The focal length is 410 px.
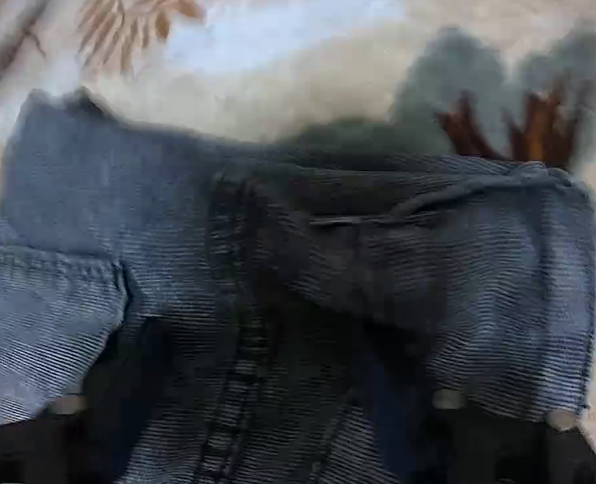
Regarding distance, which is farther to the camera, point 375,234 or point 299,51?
point 299,51

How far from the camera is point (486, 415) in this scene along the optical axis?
7.5 cm

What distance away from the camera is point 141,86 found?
18.6 centimetres

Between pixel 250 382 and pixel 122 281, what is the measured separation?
5.0 centimetres

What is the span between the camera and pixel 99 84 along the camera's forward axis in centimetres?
20.1

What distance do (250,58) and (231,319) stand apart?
0.375 feet

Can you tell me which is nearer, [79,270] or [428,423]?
[428,423]

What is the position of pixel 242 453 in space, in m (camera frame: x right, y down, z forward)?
(-0.014, 0.059, 0.102)

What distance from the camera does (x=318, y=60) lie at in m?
0.15

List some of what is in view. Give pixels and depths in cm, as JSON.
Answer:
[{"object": "pants", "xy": [312, 281], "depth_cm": 11.0}]

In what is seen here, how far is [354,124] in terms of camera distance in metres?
0.14

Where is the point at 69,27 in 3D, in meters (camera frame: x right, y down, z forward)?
(-0.165, -0.157, 0.232)

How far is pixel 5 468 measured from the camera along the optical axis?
0.06 meters

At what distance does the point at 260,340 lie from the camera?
11.0cm

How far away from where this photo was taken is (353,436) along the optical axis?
0.10 metres

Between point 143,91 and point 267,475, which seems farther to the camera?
point 143,91

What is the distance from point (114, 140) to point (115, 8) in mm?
157

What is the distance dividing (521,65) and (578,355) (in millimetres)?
98
